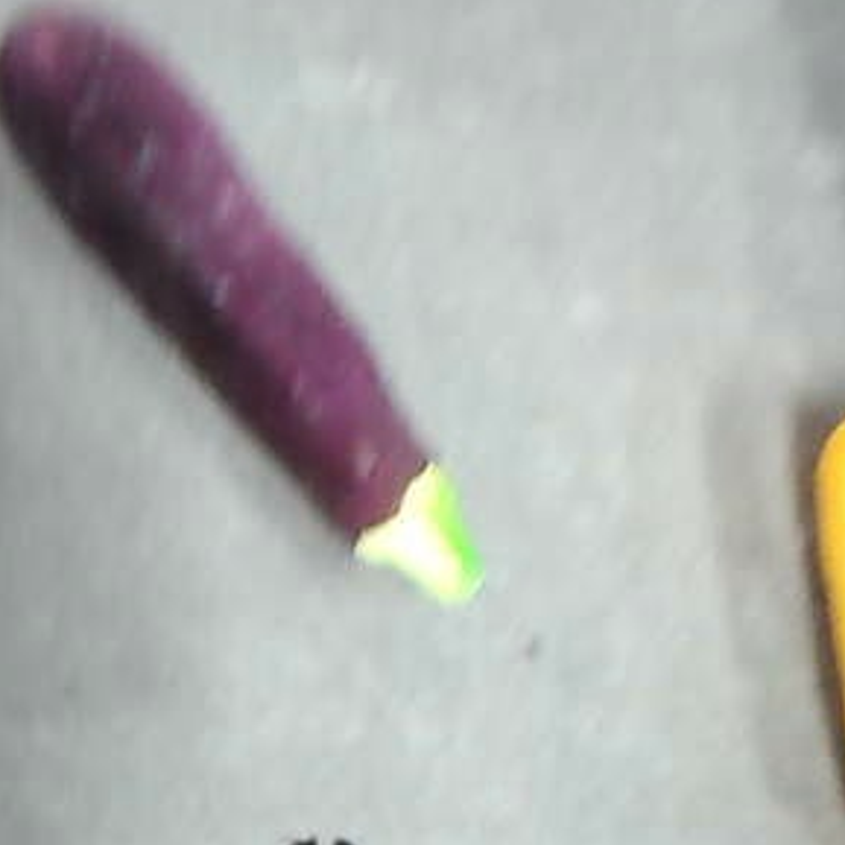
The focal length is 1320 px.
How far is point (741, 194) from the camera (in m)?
0.405
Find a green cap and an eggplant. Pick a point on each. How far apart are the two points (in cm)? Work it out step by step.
Green cap: at (425, 542), depth ~ 30.6 cm
Eggplant: at (127, 150), depth ~ 30.5 cm
Gap across the image ~ 11.3 cm
Depth gap = 30.6 - 30.5 = 0.1 cm
Distance = sqrt(gap across the image**2 + depth gap**2) = sqrt(11.3**2 + 0.1**2) = 11.3 cm
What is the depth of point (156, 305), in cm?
31.9
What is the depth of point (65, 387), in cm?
31.8
